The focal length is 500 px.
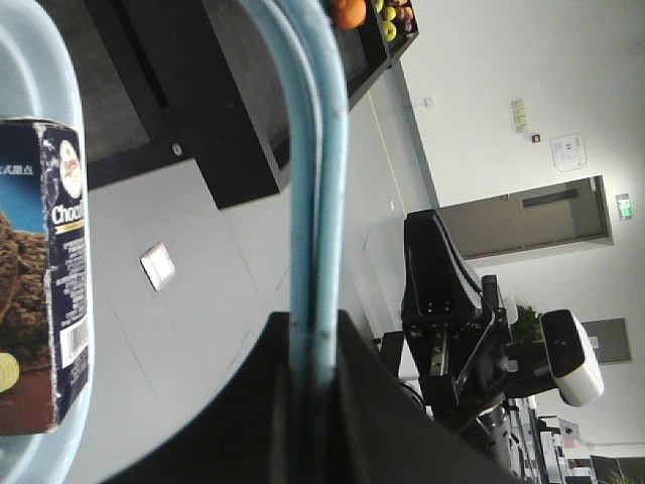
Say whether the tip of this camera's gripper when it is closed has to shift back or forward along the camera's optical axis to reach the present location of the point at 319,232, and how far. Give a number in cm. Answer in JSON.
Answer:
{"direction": "back", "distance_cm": 2.7}

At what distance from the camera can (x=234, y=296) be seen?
1.975 metres

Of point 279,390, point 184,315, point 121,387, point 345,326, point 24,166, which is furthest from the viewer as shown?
point 184,315

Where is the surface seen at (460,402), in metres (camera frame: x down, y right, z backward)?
(0.123, 0.101, -0.337)

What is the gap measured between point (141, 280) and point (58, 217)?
137.4cm

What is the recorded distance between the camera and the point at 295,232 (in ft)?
0.311

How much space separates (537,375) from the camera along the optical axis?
0.339 meters

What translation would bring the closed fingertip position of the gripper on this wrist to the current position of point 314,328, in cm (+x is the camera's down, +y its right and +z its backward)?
(-1.0, 0.1, 2.8)

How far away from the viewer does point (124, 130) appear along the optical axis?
668 millimetres

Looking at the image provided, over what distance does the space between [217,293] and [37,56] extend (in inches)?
66.96

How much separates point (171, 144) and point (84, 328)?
0.474 metres

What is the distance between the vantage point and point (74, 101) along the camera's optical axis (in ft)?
0.770

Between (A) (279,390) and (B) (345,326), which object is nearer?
(A) (279,390)

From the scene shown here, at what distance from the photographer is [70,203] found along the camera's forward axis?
21.8 centimetres

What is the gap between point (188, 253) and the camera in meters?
1.758

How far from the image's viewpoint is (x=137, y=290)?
1.488 meters

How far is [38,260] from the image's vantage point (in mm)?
204

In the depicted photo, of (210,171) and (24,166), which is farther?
(210,171)

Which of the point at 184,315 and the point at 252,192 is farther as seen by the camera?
the point at 184,315

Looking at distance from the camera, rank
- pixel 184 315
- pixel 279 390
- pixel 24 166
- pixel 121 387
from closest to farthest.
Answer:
pixel 279 390, pixel 24 166, pixel 121 387, pixel 184 315

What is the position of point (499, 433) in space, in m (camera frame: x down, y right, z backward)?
(0.151, 0.134, -0.357)

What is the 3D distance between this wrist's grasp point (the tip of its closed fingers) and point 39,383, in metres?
0.144

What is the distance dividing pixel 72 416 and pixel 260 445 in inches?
8.01

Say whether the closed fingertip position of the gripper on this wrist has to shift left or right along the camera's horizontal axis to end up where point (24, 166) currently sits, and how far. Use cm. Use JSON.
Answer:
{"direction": "left", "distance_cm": 11.3}

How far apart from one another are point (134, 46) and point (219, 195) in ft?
0.682

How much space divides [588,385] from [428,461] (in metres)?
0.312

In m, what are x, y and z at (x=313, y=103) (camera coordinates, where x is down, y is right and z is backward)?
(-0.021, 0.001, -0.090)
